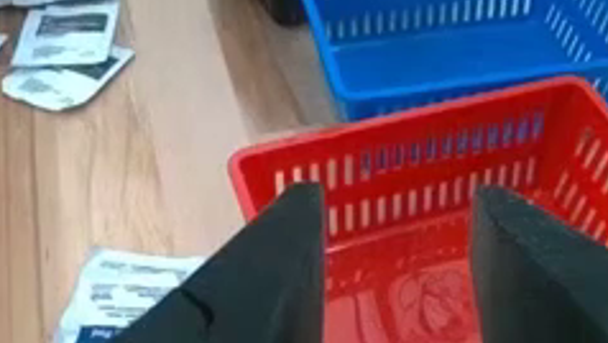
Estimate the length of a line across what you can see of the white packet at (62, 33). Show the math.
Actual size ≈ 4.9 cm
Endpoints: (21, 33), (113, 33)
Apparent size = 113 - 21 = 92 px
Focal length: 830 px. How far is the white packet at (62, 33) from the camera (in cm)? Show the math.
Depth = focal length · actual size / apparent size = 830 · 4.9 / 92 = 44.2 cm
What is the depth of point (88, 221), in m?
0.354
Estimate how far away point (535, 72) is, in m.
0.345
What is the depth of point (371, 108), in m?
0.335
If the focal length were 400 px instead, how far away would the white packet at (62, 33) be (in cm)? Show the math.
Depth = focal length · actual size / apparent size = 400 · 4.9 / 92 = 21.3 cm
